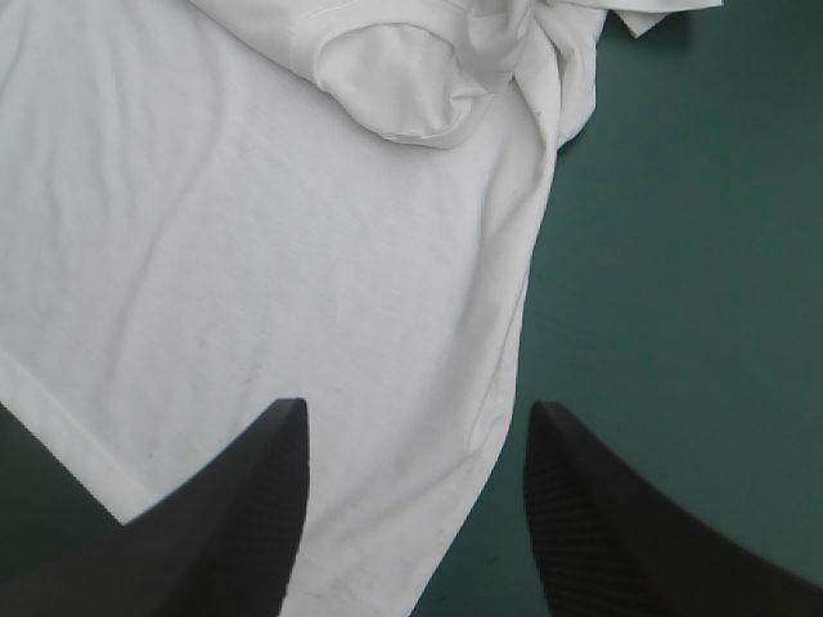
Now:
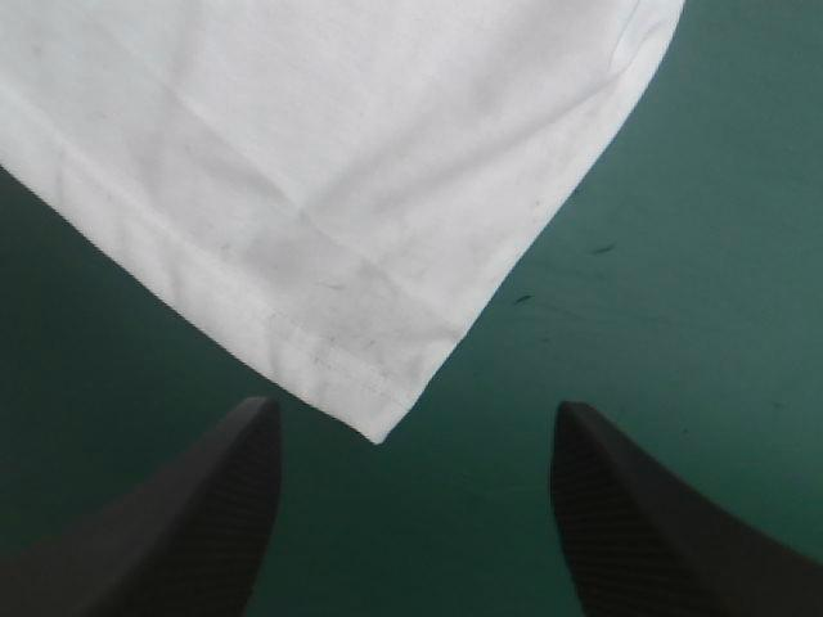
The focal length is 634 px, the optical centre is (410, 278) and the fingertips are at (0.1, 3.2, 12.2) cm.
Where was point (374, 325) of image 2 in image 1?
out of view
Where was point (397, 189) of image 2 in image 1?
[352, 527]
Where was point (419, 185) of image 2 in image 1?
[366, 524]
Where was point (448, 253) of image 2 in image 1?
[387, 569]
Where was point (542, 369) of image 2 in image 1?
out of view
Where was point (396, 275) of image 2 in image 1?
[355, 586]
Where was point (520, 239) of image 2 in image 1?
[433, 556]
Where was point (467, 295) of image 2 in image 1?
[401, 598]
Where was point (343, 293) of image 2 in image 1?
[321, 600]
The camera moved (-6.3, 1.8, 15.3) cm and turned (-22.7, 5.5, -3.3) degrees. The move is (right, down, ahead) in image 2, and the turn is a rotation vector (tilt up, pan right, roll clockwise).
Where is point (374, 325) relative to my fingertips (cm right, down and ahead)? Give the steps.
Same point in image 1: out of view, so can't triangulate
Depth by eye ≈ 21.2 cm
Right of the camera = (x − centre x) × depth ÷ focal length = (374 − 410) × 21.2 ÷ 634 = -1.2 cm
Down from the camera = (y − centre y) × depth ÷ focal length = (325 − 278) × 21.2 ÷ 634 = 1.6 cm
Offset = (right, down, depth) − fingertips = (-1.2, 1.6, 21.2) − (0.1, 3.2, 12.2) = (-1.3, -1.6, 9.0) cm
Between the fingers? no
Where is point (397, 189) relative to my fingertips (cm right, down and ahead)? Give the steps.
Same point in image 1: (352, 527)
Lens distortion: small
Without the rotation = (352, 527) rotated by (22.7, -5.5, 3.3) degrees = (289, 260)
Shift in x = 289 − 397 = -108 px
Pixels from centre = 289 − 410 = -121 px
Depth = (focal length × move right − pixels from centre × move ahead) ÷ shift = (634 × (-6.3) − (-121) × 15.3) ÷ (-108) = (-3994.2 − (-1851.3)) ÷ (-108) = -2142.9 ÷ (-108) = 19.8 cm
Right of the camera = (x − centre x) × depth ÷ focal length = (397 − 410) × 19.8 ÷ 634 = -0.4 cm
Down from the camera = (y − centre y) × depth ÷ focal length = (189 − 278) × 19.8 ÷ 634 = -2.8 cm
Offset = (right, down, depth) − fingertips = (-0.4, -2.8, 19.8) − (0.1, 3.2, 12.2) = (-0.5, -6.0, 7.6) cm
Between the fingers? no
